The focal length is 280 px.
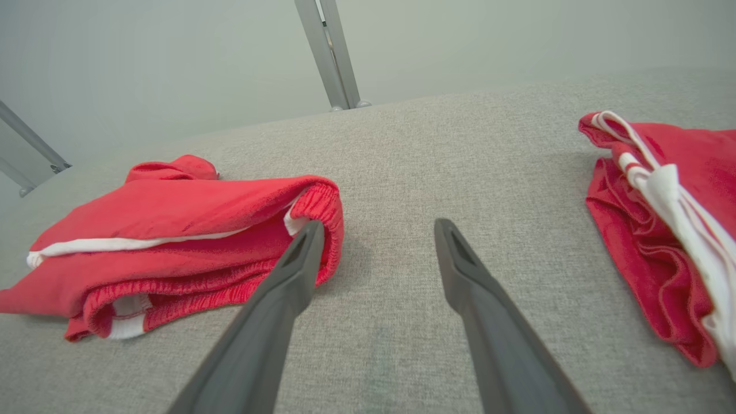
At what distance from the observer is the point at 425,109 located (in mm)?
316

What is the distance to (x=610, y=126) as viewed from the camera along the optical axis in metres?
0.159

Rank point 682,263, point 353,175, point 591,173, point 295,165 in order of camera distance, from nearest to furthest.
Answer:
1. point 682,263
2. point 591,173
3. point 353,175
4. point 295,165

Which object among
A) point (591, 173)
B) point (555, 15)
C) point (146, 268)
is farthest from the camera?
point (555, 15)

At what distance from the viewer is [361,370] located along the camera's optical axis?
0.453 ft

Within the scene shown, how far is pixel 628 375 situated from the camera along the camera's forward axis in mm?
114

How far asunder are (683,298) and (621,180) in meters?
0.073

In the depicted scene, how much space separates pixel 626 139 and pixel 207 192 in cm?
24.5

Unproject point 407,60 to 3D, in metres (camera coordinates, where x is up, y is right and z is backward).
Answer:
(0.308, 0.084, -0.592)

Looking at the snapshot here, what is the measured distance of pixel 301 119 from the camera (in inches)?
15.16

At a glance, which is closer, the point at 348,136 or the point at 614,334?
the point at 614,334

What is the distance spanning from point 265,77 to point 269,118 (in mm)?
105

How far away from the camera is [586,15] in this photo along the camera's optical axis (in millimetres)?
490

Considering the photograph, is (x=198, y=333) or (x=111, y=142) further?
(x=111, y=142)

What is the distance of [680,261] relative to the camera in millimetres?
114

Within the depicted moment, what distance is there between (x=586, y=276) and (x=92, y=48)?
1002 millimetres

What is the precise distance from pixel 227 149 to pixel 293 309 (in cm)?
32.1

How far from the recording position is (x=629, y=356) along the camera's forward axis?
0.118 metres

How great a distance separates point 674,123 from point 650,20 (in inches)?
18.20

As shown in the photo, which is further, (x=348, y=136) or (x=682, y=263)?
(x=348, y=136)

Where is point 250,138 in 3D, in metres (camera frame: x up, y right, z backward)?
(0.087, -0.150, -0.361)

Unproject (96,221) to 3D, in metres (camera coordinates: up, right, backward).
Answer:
(-0.009, -0.181, -0.183)

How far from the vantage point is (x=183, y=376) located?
155mm
